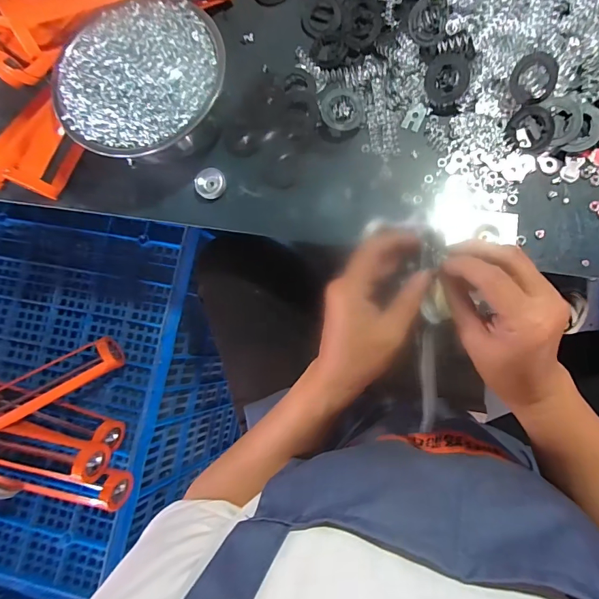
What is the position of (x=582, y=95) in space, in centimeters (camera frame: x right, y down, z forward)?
(29.7, -21.5, 36.7)

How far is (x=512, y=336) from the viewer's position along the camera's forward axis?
9.12 inches

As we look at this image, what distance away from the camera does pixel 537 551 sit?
0.21 metres

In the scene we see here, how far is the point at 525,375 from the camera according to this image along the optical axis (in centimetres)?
24.9

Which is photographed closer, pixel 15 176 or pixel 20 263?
pixel 15 176

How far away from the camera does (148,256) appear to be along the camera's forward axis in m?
0.68

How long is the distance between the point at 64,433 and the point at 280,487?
0.54 m

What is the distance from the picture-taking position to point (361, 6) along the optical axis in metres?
0.45

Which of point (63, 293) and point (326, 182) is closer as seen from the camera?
point (326, 182)

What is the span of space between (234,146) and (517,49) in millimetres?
321

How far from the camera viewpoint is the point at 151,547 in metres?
0.28

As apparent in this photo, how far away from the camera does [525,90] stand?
1.230ft

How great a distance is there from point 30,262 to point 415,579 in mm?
777

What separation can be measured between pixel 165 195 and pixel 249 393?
10.65 inches

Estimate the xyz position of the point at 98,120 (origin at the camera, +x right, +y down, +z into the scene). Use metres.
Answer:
(-0.195, -0.180, 0.417)

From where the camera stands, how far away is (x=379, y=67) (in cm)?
43.0

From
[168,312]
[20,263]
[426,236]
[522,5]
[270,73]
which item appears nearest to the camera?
[426,236]

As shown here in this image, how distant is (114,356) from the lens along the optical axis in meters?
0.65

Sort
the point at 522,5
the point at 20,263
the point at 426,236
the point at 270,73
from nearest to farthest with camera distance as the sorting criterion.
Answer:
the point at 426,236 → the point at 522,5 → the point at 270,73 → the point at 20,263

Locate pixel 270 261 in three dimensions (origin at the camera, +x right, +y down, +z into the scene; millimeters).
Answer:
(-34, -52, 528)

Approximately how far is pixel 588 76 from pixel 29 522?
97.4cm

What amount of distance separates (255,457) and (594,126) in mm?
464

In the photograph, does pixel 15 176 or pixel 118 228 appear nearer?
pixel 15 176
